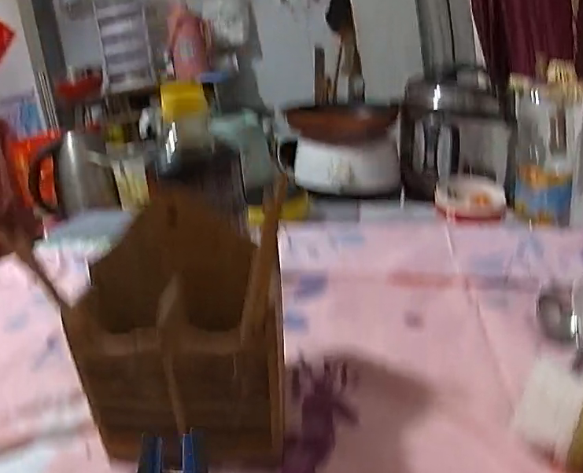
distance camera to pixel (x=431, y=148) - 0.92 meters
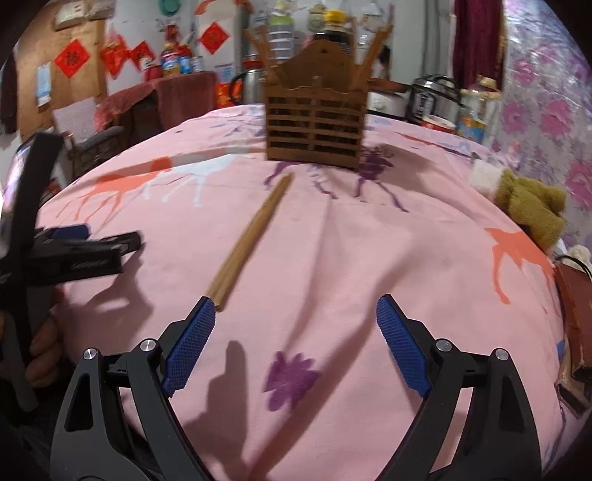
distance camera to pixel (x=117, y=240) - 0.14 meters
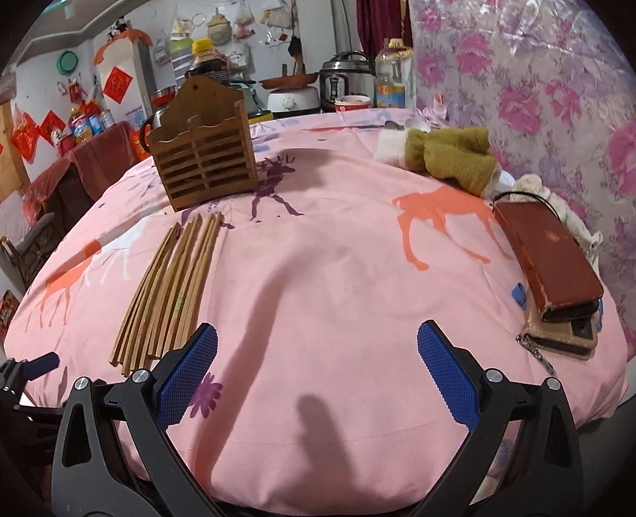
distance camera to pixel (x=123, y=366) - 0.14 meters
